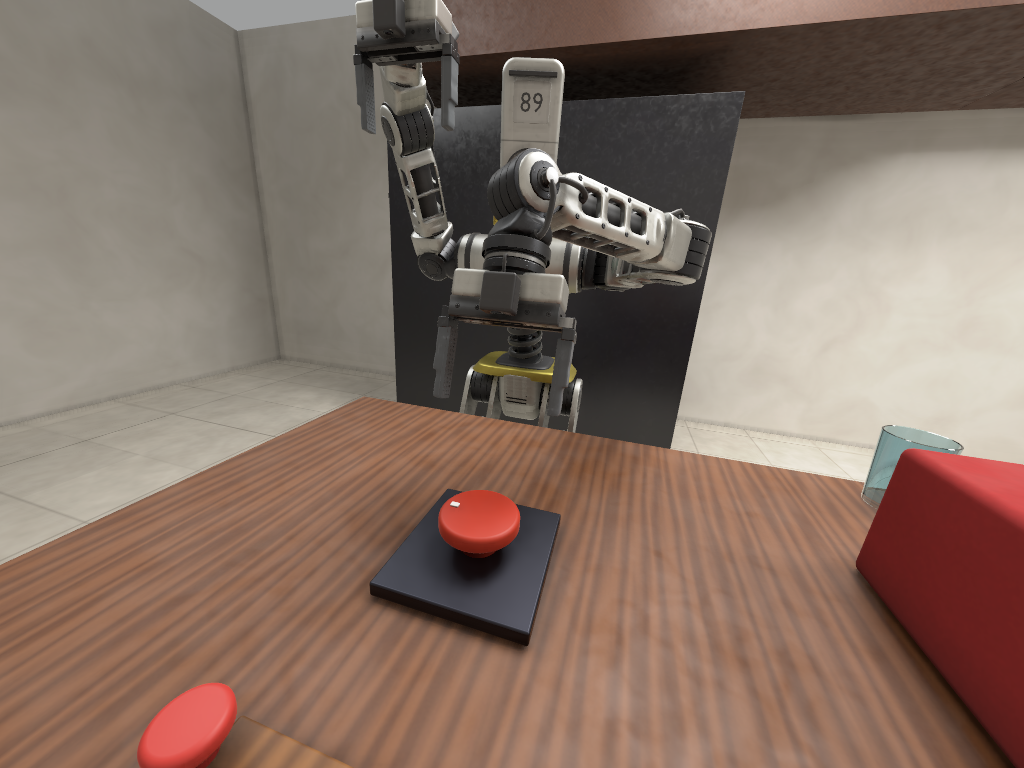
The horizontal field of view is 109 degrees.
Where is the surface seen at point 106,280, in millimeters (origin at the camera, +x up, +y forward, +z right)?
(751, 2658, -2944)

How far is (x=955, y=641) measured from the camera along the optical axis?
245 mm

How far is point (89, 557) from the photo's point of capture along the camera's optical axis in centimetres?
30.9

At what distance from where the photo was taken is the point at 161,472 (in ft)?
6.313

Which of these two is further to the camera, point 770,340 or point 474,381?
point 770,340

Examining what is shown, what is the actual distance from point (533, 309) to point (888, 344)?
3.418m

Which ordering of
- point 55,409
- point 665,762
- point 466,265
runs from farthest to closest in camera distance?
point 55,409 > point 466,265 > point 665,762

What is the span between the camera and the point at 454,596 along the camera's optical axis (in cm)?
27.9

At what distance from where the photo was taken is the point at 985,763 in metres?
0.209

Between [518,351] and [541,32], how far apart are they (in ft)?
5.718

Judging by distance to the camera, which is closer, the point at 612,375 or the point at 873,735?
the point at 873,735

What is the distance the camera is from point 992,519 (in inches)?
9.20

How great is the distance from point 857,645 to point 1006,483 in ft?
0.508

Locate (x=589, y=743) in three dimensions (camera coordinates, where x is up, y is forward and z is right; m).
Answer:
(-0.203, 0.207, 0.044)

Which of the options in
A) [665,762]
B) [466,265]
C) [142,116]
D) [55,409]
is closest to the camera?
[665,762]

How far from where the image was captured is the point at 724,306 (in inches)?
108.99

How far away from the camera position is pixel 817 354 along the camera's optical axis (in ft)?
8.806

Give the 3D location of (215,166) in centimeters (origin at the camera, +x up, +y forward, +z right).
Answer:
(192.3, 323.7, -262.2)

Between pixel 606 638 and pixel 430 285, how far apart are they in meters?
2.283

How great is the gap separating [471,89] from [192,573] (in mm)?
2729

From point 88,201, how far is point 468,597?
3.908 meters

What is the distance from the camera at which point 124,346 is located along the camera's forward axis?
9.210 feet

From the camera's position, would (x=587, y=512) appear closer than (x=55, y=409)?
Yes
